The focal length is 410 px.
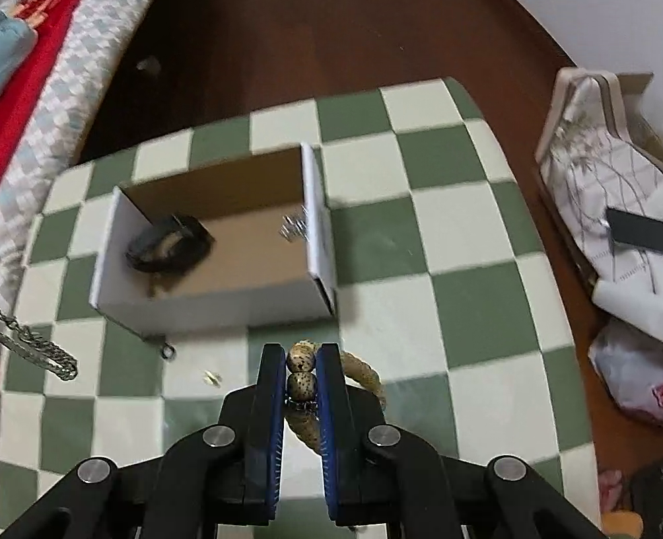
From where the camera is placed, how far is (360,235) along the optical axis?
352mm

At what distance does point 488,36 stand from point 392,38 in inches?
13.31

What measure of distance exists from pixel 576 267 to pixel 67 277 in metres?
0.901

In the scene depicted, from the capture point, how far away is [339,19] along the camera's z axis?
1.299 meters

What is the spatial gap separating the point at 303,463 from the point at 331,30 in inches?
55.22

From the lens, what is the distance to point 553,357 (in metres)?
0.277

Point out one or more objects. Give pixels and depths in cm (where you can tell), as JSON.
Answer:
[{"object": "checkered table", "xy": [461, 304], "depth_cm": 30.9}, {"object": "black band", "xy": [170, 248]}, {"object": "ring", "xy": [168, 351]}, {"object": "wooden bead bracelet", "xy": [302, 374]}, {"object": "cardboard box", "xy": [209, 304], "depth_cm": 28.5}]

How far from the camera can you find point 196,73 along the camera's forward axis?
127.9cm

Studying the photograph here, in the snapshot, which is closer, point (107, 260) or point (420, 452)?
point (420, 452)

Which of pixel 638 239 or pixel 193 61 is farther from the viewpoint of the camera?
pixel 193 61

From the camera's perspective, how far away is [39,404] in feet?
1.053

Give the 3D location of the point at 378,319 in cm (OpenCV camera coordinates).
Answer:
(3.7, 3.9, 31.5)

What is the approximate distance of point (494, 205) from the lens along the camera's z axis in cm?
34.4

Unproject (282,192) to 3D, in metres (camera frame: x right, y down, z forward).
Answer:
(-0.044, -0.069, 0.361)

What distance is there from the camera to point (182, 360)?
1.063 ft

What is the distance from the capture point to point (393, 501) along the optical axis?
0.062 meters

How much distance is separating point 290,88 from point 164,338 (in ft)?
3.324

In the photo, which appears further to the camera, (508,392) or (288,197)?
(288,197)
